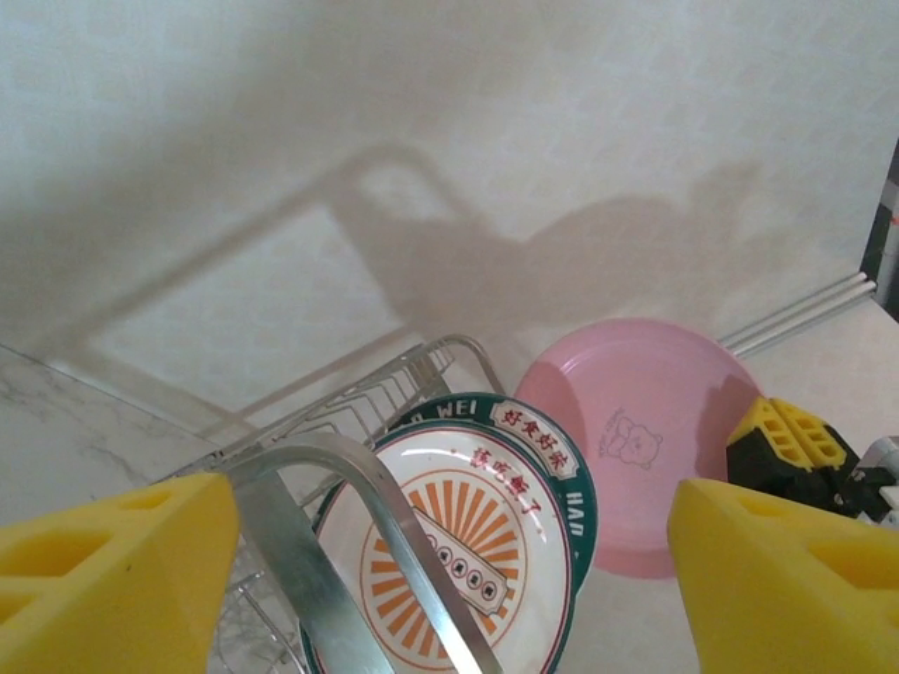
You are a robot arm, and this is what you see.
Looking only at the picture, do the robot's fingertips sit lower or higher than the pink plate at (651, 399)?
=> lower
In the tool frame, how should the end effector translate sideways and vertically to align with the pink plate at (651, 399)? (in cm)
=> 15.0 centimetres right, then 17.8 centimetres down
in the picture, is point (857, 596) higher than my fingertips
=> no
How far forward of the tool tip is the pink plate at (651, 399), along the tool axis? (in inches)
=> 10.9 inches
